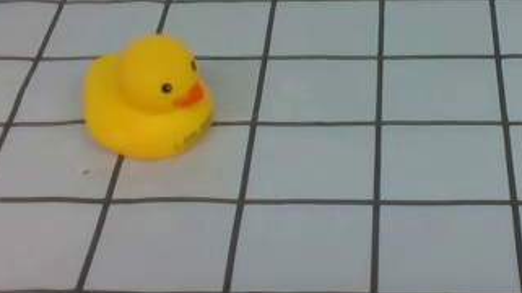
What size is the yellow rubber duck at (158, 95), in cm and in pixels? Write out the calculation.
Physical size ≈ 3.9 cm
Endpoints: (89, 131), (199, 75)
Apparent size = √((199 - 89)² + (131 - 75)²) = 123 px
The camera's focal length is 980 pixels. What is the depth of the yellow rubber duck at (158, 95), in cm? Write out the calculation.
Distance = focal length · physical size / apparent size = 980 · 3.9 / 123 = 31.1 cm
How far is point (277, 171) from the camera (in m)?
0.300
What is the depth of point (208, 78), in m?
0.332
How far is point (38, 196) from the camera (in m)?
0.296
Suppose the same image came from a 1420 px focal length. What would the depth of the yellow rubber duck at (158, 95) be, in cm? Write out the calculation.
Distance = focal length · physical size / apparent size = 1420 · 3.9 / 123 = 45.0 cm
